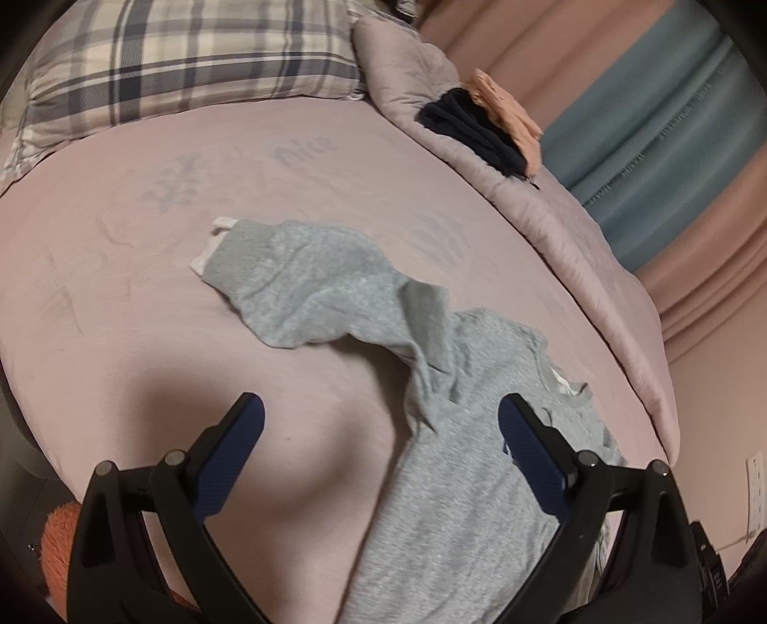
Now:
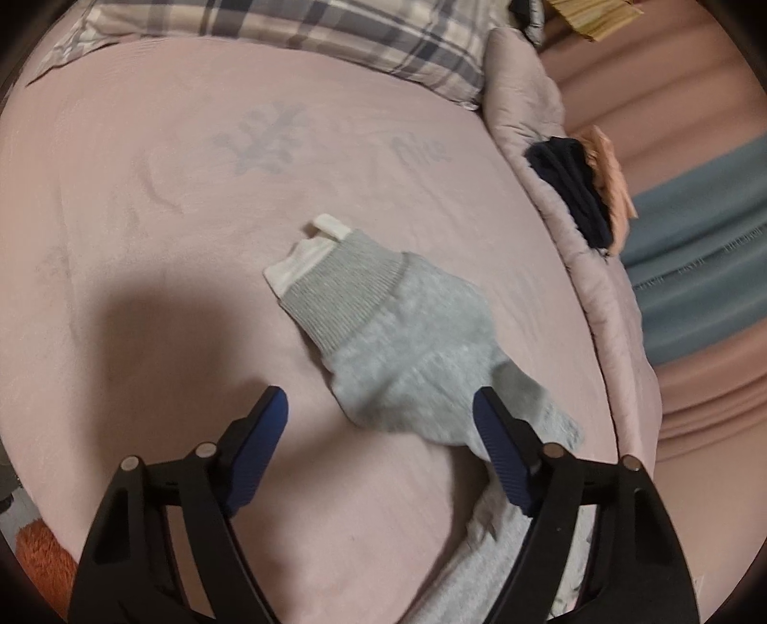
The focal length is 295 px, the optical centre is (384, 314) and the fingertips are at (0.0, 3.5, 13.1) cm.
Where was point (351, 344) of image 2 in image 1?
[244, 284]
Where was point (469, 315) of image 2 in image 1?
[343, 248]
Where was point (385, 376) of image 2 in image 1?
[282, 305]
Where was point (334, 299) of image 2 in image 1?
[230, 262]
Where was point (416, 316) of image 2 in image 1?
[286, 254]
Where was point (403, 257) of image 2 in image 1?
[279, 224]
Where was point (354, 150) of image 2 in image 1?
[243, 169]
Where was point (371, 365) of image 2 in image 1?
[267, 298]
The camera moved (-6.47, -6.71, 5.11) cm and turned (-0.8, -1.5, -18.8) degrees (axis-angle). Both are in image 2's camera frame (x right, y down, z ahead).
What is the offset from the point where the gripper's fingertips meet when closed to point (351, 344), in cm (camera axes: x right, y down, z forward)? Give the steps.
Same point in image 1: (244, 284)
Lens distortion: too large to triangulate
Depth ≈ 14.3 cm
Right of the camera = (x - centre x) · depth / focal length = (351 - 384) · 14.3 / 295 = -1.6 cm
Down from the camera = (y - centre y) · depth / focal length = (344 - 314) · 14.3 / 295 = 1.5 cm
Offset = (right, down, depth) - fingertips = (-1.6, 1.5, 14.3) - (0.0, 3.5, 13.1) = (-1.6, -2.0, 1.2) cm
Between the fingers? no
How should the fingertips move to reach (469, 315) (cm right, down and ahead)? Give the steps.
Same point in image 1: (343, 248)
Lens distortion: small
Without the rotation = (343, 248) rotated by (0.8, 1.5, 18.8) degrees = (375, 235)
Parallax in x = 375 - 469 = -94 px
Pixels from centre = 375 - 384 = -9 px
Depth = (focal length · move right - pixels from centre · move ahead) / parallax = (295 · (-6.47) - (-9) · 5.11) / (-94) = (-1908.65 - (-45.99)) / (-94) = -1862.66 / (-94) = 19.8 cm
Right of the camera ≈ 5.9 cm
Down from the camera ≈ 0.0 cm
Offset = (right, down, depth) - fingertips = (5.9, 0.0, 19.8) - (0.0, 3.5, 13.1) = (5.9, -3.5, 6.7) cm
Between the fingers? no
